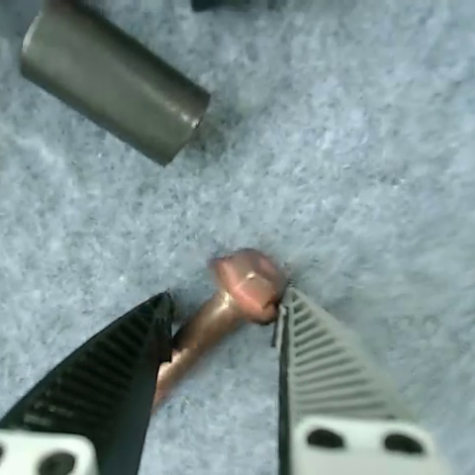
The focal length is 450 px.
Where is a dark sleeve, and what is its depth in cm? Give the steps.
Location: (112, 80)
Opposite edges: (87, 116), (136, 40)
Size in pixels = √((136 − 87)² + (116 − 40)²) = 90 px
Physical size ≈ 1.7 cm
Depth = focal length × physical size ÷ size in pixels = 450 × 1.7 ÷ 90 = 8.5 cm
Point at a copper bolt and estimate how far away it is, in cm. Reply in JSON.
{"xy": [223, 307], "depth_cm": 11.4}
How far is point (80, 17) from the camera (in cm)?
7.9
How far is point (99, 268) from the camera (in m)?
0.12
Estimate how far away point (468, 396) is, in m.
0.14
